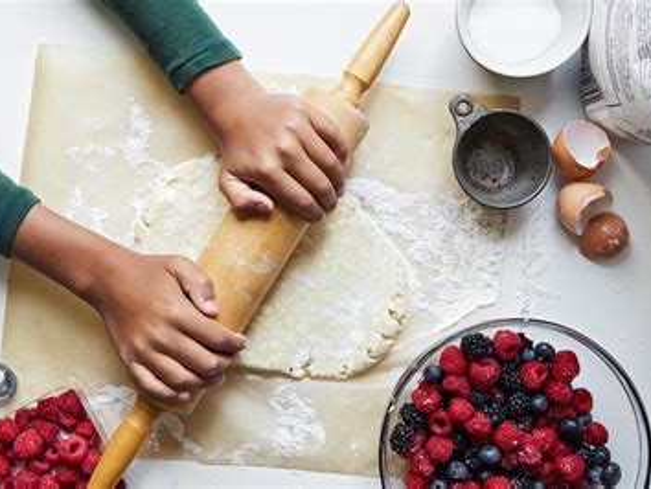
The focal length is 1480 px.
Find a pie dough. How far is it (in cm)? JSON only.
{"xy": [311, 285], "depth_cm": 114.4}
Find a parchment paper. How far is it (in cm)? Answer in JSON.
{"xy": [109, 208], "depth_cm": 115.6}
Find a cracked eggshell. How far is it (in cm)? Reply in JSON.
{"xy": [580, 149], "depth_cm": 114.4}
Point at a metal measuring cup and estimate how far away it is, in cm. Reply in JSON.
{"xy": [499, 155], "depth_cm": 115.3}
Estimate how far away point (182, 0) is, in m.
1.13
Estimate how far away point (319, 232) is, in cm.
114.6
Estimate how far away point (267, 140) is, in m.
1.10
